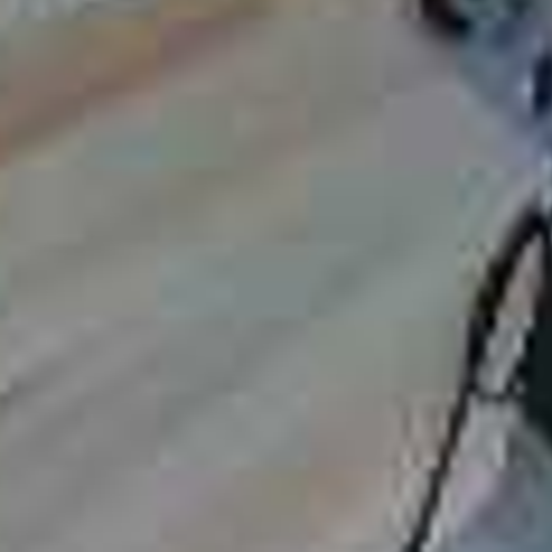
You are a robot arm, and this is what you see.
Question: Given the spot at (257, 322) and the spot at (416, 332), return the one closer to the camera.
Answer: The spot at (257, 322).

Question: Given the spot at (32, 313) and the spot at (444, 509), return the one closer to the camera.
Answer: The spot at (32, 313).

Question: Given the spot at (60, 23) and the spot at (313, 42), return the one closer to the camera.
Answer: The spot at (60, 23).

